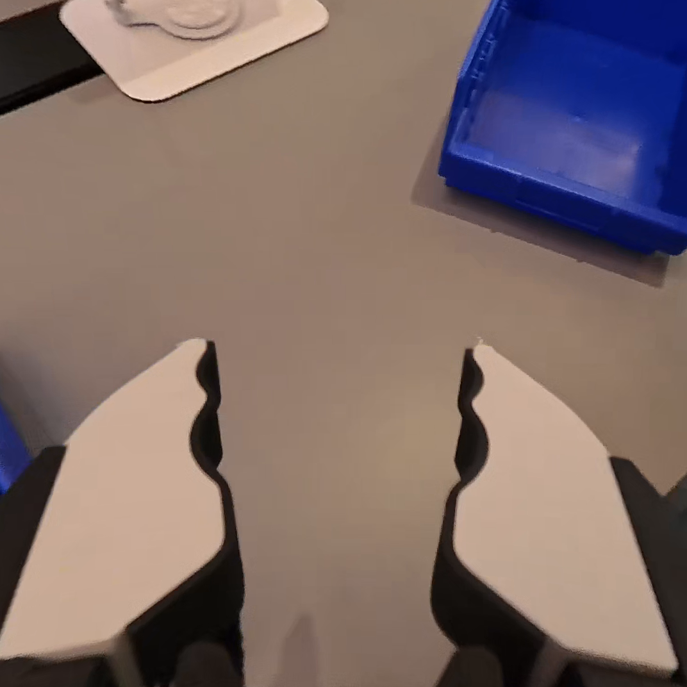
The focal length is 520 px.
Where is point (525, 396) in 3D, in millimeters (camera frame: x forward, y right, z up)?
(104, 37, -11)

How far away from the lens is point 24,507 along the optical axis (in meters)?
0.076

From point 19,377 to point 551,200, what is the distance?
419 mm

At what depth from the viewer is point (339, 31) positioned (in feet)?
1.812

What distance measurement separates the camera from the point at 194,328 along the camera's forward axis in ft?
1.268

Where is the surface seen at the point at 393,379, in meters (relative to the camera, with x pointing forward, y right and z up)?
(0.377, 0.037, -0.028)

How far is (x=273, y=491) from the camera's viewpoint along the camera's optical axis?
13.16 inches

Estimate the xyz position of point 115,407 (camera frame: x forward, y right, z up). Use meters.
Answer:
(0.098, -0.044, -0.013)

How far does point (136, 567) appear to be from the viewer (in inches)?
2.64

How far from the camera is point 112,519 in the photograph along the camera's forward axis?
7.4 centimetres

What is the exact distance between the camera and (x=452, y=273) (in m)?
0.424

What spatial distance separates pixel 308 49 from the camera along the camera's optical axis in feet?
1.761

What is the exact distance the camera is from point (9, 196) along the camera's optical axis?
43.1 centimetres
